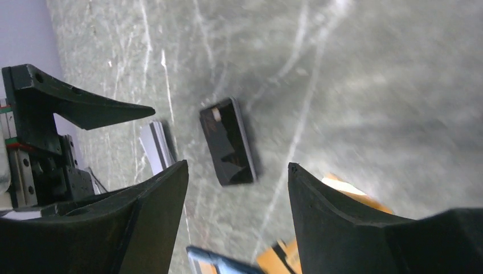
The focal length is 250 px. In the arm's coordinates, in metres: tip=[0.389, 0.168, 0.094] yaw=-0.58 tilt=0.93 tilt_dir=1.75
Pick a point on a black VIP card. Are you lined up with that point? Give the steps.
Black VIP card: pixel (220, 117)
Where the gripper would land if lowered vertically: (306, 140)
Gap right in the image ≈ -0.092 m
Gap up in the image ≈ 0.010 m
Image right, in the arm's axes = (cos(yaw), sin(yaw)) = (cos(-0.58), sin(-0.58)) = (0.836, -0.548)
Image up, in the arm's axes = (-sin(yaw), cos(yaw)) = (0.548, 0.836)
Move = gap right × image right + gap up × image up = -0.092 × (0.836, -0.548) + 0.010 × (0.548, 0.836) = (-0.071, 0.059) m
New position = tip + move = (0.389, 0.168) + (-0.071, 0.059) = (0.318, 0.227) m
Length of the move = √((-0.071)² + 0.059²) = 0.092 m
Lined up (within 0.02 m)? 0.092 ≥ 0.02, so no
